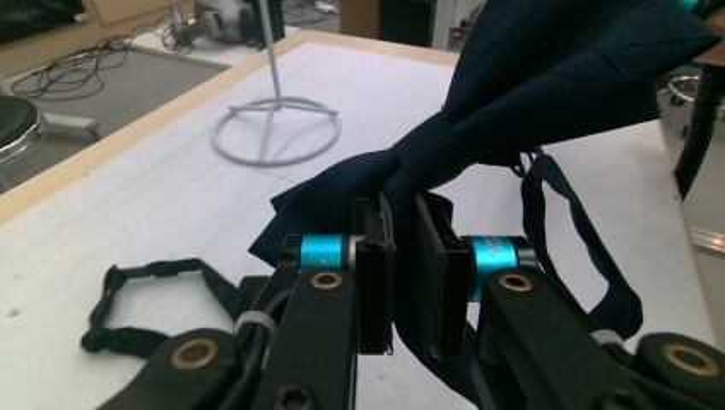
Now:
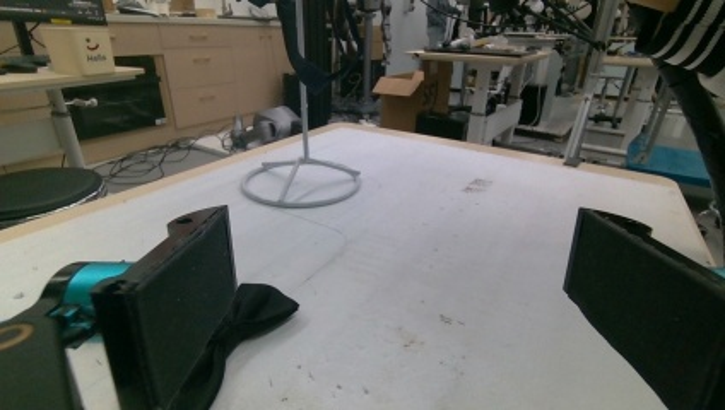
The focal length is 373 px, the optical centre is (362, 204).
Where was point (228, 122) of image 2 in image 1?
[163, 12]
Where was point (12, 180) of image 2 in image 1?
out of view
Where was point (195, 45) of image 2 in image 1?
out of view
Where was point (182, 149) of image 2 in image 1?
[116, 51]
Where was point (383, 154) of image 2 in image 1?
[358, 80]
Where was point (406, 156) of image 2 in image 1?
[382, 81]
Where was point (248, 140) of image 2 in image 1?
[194, 37]
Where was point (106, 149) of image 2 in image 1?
[24, 57]
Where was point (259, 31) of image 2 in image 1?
out of view
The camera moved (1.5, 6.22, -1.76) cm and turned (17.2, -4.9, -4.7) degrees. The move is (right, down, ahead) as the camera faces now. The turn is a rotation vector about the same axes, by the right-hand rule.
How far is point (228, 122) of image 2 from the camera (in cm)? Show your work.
Match in image 1: (163, 12)
Lens distortion: small
Without the rotation = (163, 12) rotated by (-17.2, 4.9, 4.7) degrees = (229, 130)
Shift in y = 130 - 122 = 8 px, too small to triangulate
Estimated depth ≈ 300.9 cm
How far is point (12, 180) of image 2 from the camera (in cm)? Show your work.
Match in image 1: out of view, so can't triangulate
Estimated depth ≈ 98.1 cm
